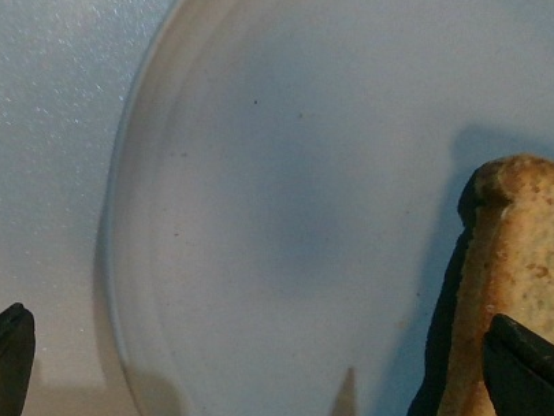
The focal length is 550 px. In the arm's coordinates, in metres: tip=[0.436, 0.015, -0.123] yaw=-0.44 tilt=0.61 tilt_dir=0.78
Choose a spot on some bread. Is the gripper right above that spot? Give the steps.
Bread: pixel (549, 274)
Where the gripper would land: (202, 302)
Error right in the picture ~ 0.079 m
Error up in the picture ~ 0.010 m
Picture right, in the arm's axes = (cos(yaw), sin(yaw)) = (cos(-0.44), sin(-0.44)) = (0.905, -0.426)
Picture up, in the arm's axes = (-sin(yaw), cos(yaw)) = (0.426, 0.905)
Move = error right * picture right + error up * picture up = 0.079 * (0.905, -0.426) + 0.010 * (0.426, 0.905) = (0.076, -0.025) m
Goal = tip + move = (0.436, 0.015) + (0.076, -0.025) = (0.512, -0.010) m
Distance to move = sqrt(0.076**2 + (-0.025)**2) = 0.080 m
Lined up (within 0.02 m)? 0.080 >= 0.02, so no
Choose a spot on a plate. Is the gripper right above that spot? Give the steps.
Plate: pixel (316, 151)
Where the gripper would land: (202, 302)
Error right in the picture ~ 0.029 m
Error up in the picture ~ 0.040 m
Picture right, in the arm's axes = (cos(yaw), sin(yaw)) = (cos(-0.44), sin(-0.44)) = (0.905, -0.426)
Picture up, in the arm's axes = (-sin(yaw), cos(yaw)) = (0.426, 0.905)
Move = error right * picture right + error up * picture up = 0.029 * (0.905, -0.426) + 0.040 * (0.426, 0.905) = (0.043, 0.024) m
Goal = tip + move = (0.436, 0.015) + (0.043, 0.024) = (0.479, 0.039) m
Distance to move = sqrt(0.043**2 + 0.024**2) = 0.049 m
Lined up (within 0.02 m)? 0.049 >= 0.02, so no
